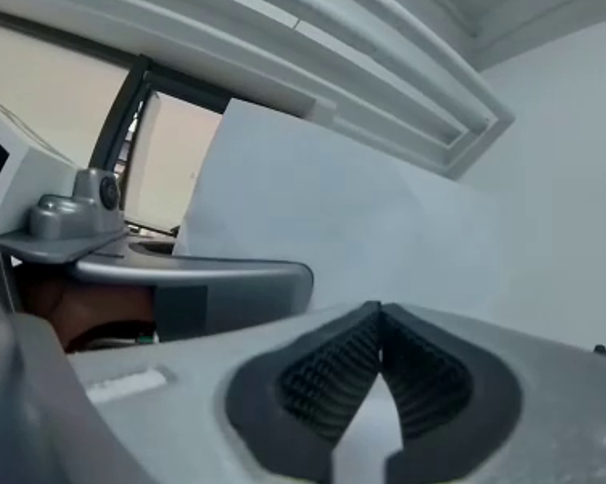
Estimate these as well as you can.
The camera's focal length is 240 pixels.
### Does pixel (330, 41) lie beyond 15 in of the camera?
yes

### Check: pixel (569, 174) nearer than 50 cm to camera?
no

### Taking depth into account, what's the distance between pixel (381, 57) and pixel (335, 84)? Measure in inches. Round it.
13

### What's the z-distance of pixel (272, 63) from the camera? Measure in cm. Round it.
103

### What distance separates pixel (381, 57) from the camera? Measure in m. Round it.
0.93

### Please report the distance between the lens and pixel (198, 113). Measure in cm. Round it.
136

